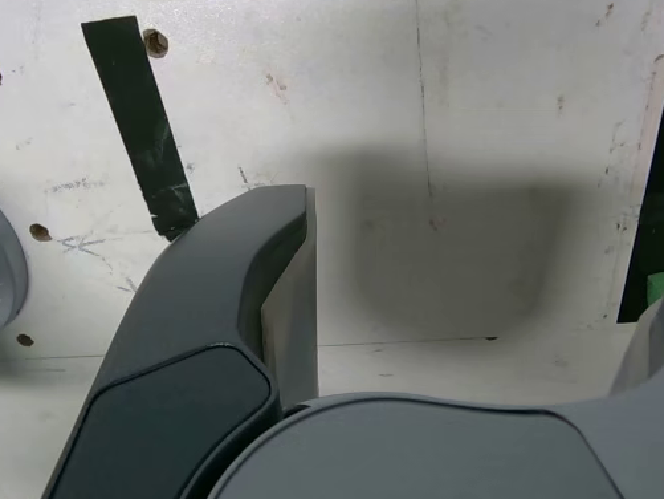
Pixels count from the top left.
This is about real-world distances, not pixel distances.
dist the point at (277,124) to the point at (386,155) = 1.6 in
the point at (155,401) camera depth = 2.6 in
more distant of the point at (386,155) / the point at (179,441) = The point at (386,155)
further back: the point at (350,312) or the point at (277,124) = The point at (350,312)
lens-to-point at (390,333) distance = 9.3 in
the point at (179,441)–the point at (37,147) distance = 6.9 in
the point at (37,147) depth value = 7.6 in
